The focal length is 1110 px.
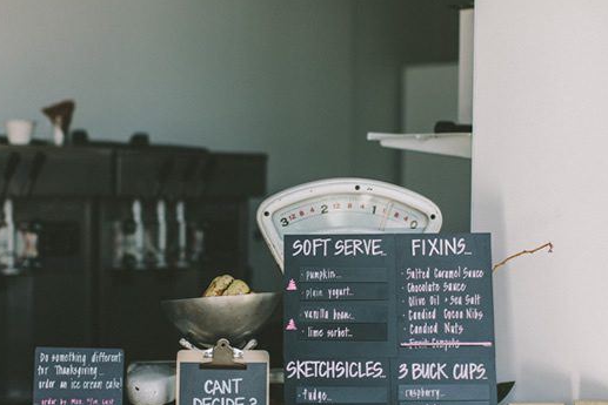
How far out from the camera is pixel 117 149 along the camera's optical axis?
14.4 ft

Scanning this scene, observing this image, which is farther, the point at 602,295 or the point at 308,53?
the point at 308,53

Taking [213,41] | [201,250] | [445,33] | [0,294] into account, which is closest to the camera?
[0,294]

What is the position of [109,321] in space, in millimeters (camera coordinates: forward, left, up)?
(4424, 774, -474)

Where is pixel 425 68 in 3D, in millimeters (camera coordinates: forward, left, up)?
(6280, -681, 753)

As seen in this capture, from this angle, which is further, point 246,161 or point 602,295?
point 246,161

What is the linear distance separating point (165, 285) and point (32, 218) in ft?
2.25

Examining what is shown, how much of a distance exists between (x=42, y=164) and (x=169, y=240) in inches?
29.8

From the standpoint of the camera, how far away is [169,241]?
471 centimetres

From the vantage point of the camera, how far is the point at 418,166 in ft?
18.5

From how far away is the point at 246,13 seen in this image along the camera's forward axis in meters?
5.97

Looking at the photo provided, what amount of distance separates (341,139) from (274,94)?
63 cm

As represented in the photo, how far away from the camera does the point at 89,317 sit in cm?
437

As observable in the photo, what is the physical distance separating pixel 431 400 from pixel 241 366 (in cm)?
36

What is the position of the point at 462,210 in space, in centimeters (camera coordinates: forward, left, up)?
(523, -75, -4)

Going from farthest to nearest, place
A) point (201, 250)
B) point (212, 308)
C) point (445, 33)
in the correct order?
point (445, 33) → point (201, 250) → point (212, 308)

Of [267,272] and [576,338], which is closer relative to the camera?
[576,338]

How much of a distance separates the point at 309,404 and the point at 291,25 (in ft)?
14.4

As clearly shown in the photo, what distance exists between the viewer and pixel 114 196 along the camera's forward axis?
4414mm

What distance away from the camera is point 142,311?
4.55m

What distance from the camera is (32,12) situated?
494cm

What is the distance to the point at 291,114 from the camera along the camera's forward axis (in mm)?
6239

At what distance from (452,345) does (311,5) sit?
178 inches
